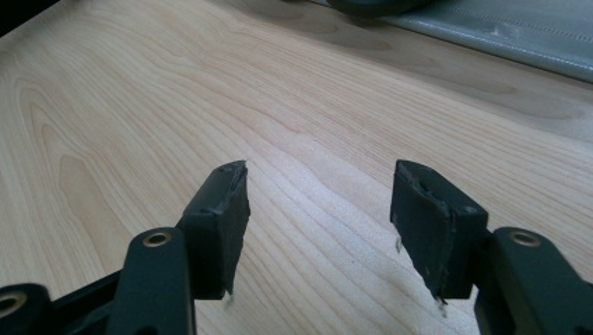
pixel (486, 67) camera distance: 7.4 in.
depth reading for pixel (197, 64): 10.4 in.
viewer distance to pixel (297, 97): 8.4 in.
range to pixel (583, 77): 6.5 in.
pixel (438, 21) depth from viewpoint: 8.3 in.
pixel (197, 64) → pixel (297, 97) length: 4.3 in.
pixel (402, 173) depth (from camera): 3.7 in.
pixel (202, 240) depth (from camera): 2.8 in.
